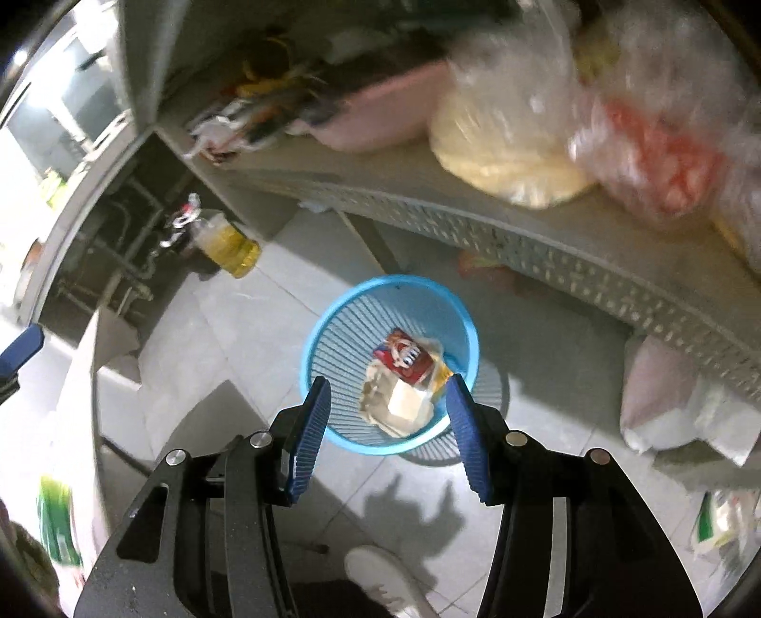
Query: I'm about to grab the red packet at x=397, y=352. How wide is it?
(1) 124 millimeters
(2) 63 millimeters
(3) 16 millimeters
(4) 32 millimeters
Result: (2) 63 millimeters
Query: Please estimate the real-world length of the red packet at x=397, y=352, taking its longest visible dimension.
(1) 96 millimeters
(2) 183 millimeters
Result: (1) 96 millimeters
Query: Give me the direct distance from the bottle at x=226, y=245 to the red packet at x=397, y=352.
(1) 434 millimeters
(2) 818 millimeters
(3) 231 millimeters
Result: (2) 818 millimeters
